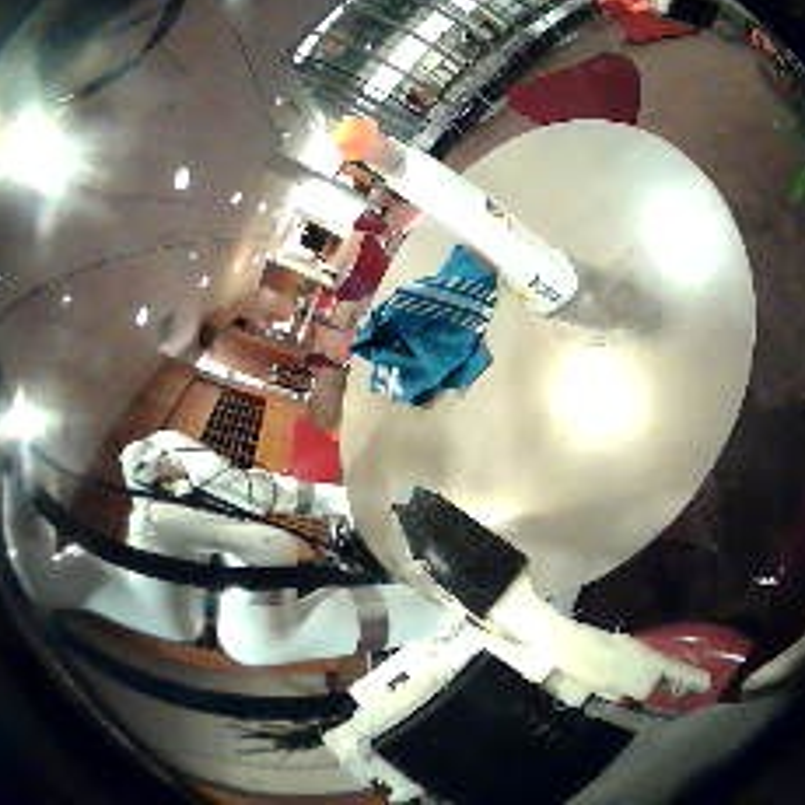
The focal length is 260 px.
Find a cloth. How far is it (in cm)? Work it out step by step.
Pixel: (421, 341)
Edges: (401, 288), (472, 383)
Apparent size = √((472 − 401)² + (383 − 288)²) = 119 px
Physical size ≈ 17.1 cm
Distance = focal length × physical size / apparent size = 260 × 17.1 / 119 = 37.4 cm
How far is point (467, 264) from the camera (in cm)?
46.5
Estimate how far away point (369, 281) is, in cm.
175.8
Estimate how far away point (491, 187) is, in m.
0.497
